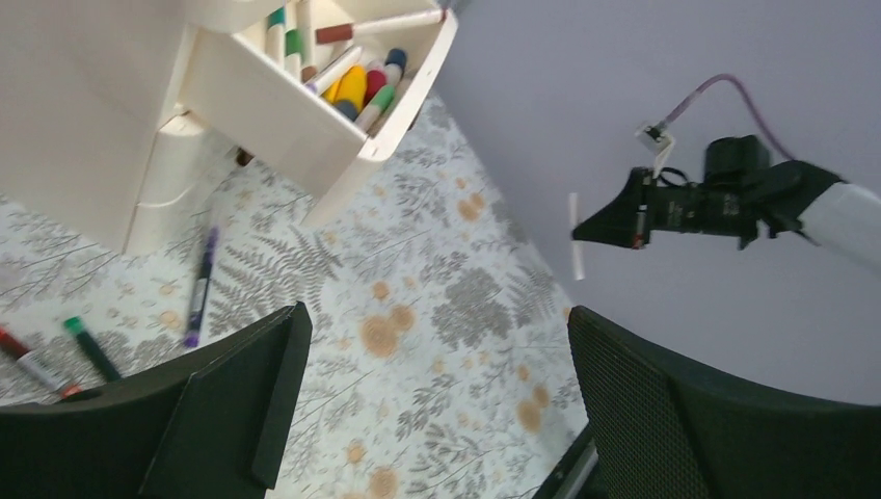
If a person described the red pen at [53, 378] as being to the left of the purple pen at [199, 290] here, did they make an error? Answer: no
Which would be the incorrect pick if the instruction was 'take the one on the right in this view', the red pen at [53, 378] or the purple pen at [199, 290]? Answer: the red pen
